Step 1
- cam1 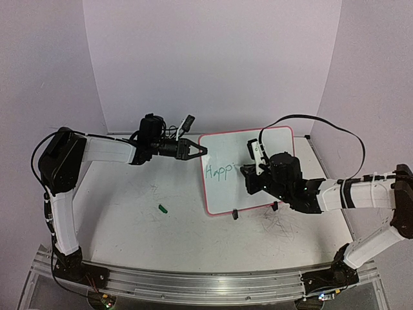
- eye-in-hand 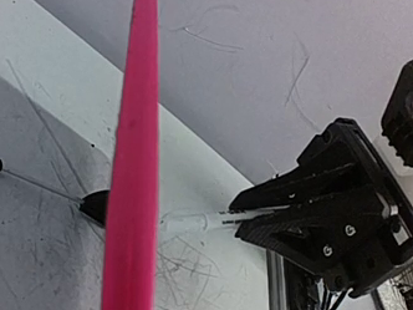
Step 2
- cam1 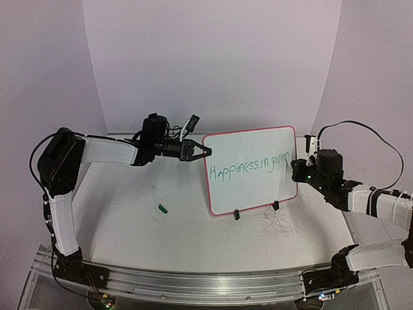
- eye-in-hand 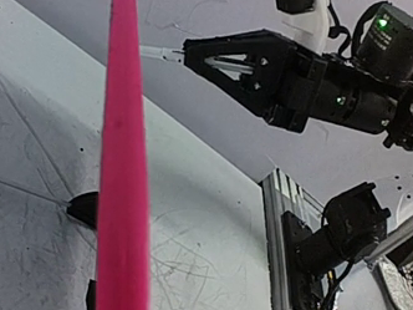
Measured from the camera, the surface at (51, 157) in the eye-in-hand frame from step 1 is 40.4 cm away.
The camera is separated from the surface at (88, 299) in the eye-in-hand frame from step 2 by 33.5 cm.
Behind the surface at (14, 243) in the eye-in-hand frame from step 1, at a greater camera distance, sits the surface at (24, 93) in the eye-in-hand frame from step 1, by 12.0 cm.
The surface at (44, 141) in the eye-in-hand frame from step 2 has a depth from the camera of 41.9 cm.
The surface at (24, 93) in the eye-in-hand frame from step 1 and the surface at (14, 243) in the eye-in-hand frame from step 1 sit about 19.0 cm from each other.
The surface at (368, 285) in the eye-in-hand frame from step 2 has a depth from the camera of 81.5 cm.
